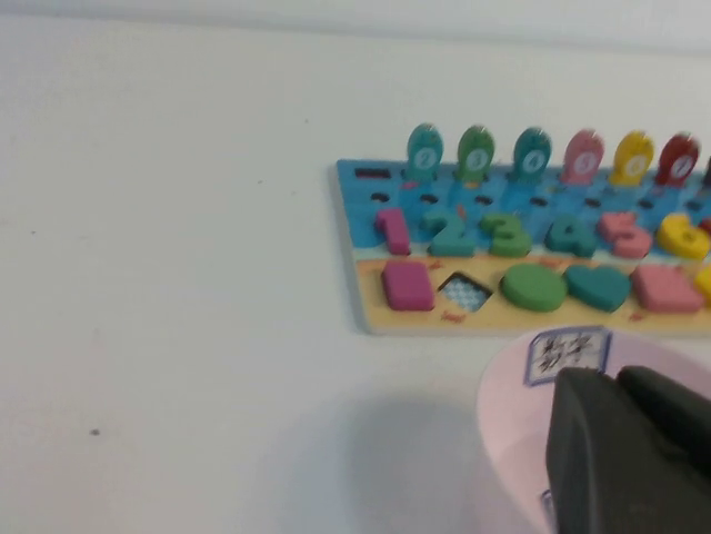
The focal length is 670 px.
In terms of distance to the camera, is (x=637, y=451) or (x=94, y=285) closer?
(x=637, y=451)

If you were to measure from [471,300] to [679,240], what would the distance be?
0.514 ft

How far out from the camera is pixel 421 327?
13.70 inches

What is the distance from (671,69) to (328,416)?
0.619 meters

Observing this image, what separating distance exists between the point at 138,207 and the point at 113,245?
4.1 centimetres

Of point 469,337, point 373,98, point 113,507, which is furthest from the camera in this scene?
point 373,98

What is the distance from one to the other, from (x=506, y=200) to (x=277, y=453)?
10.26 inches

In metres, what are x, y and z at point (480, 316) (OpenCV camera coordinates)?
(0.066, 0.022, 0.362)

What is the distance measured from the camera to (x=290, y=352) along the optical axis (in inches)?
13.03

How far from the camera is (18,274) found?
1.179ft

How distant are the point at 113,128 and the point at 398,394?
1.058ft

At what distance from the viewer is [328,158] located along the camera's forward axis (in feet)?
1.634

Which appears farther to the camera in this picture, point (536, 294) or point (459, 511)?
point (536, 294)

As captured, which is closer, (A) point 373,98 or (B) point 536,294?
(B) point 536,294

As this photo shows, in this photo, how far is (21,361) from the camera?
0.310 m

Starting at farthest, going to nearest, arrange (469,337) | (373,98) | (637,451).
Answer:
(373,98) → (469,337) → (637,451)

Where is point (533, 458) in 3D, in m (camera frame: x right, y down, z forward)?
(0.075, 0.078, 0.288)

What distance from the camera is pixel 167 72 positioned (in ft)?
1.994

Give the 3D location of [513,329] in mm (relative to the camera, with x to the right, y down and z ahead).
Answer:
(83, 29, 357)

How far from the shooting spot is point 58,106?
53.4cm

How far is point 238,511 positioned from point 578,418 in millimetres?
189

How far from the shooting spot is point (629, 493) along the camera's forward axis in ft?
0.237

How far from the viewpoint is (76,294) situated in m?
0.351
